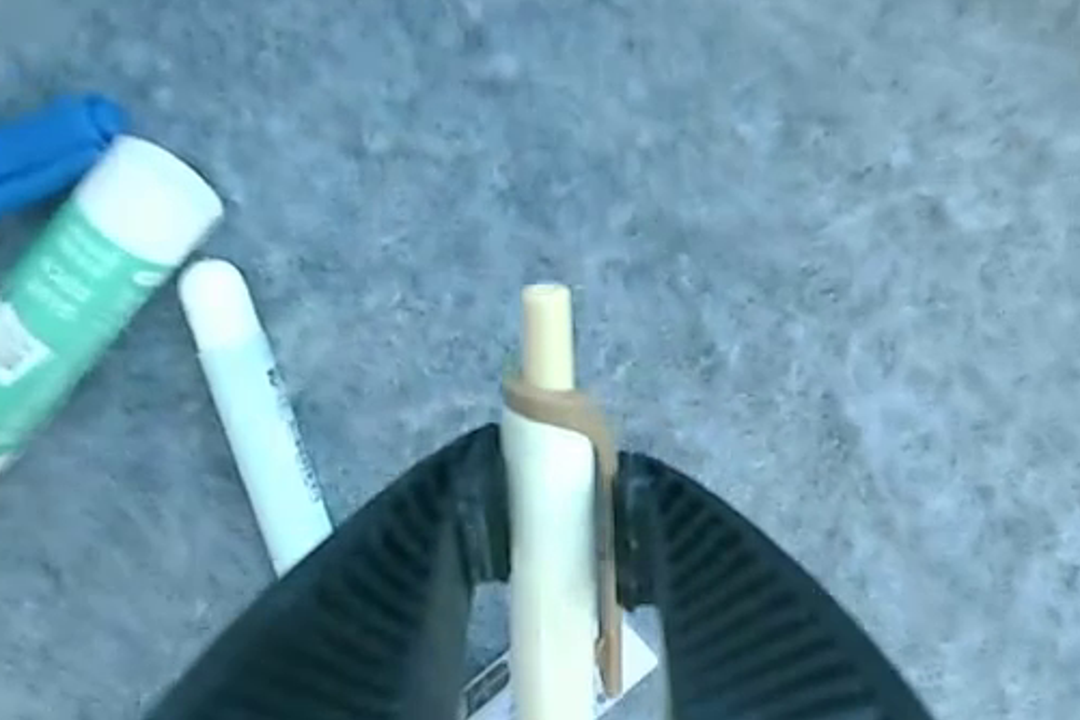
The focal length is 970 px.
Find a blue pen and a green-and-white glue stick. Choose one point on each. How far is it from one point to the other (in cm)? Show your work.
Blue pen: pixel (5, 156), depth: about 16.5 cm
Green-and-white glue stick: pixel (50, 317), depth: about 16.4 cm
Difference in the image plane: about 2.8 cm
Depth difference = 16.5 - 16.4 = 0.1 cm
Distance = sqrt(difference in the image plane^2 + depth difference^2) = sqrt(2.8^2 + 0.1^2) = 2.8 cm
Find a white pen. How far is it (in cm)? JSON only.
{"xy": [255, 414], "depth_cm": 17.7}
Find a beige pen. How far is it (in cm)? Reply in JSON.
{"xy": [546, 499], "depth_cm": 12.3}
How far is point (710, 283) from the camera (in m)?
0.181
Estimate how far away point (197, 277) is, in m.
0.174
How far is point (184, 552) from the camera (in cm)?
19.0
